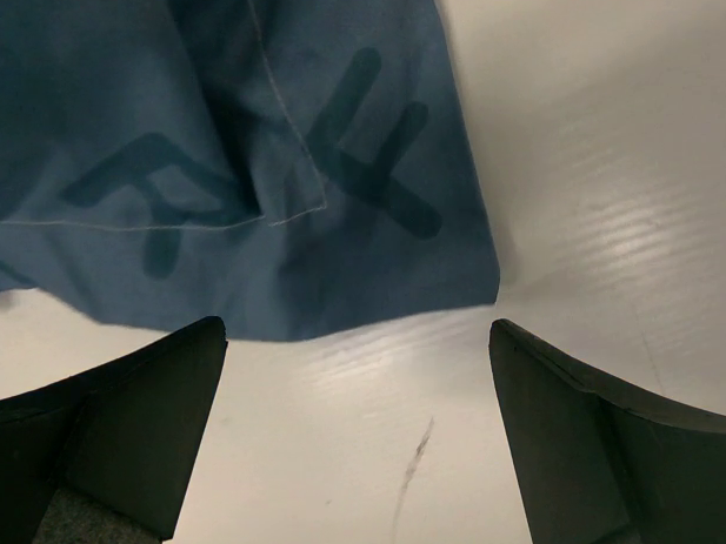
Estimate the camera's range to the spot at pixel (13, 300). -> The spot at pixel (13, 300) sits about 21.2 cm away.
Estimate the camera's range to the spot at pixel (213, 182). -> The spot at pixel (213, 182) sits about 14.4 cm away.
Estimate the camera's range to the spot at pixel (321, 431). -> The spot at pixel (321, 431) sits about 20.3 cm away.
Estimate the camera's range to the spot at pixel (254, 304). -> The spot at pixel (254, 304) sits about 17.9 cm away.
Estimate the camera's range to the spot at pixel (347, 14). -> The spot at pixel (347, 14) sits about 13.2 cm away.
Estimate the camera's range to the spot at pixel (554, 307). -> The spot at pixel (554, 307) sits about 15.9 cm away.
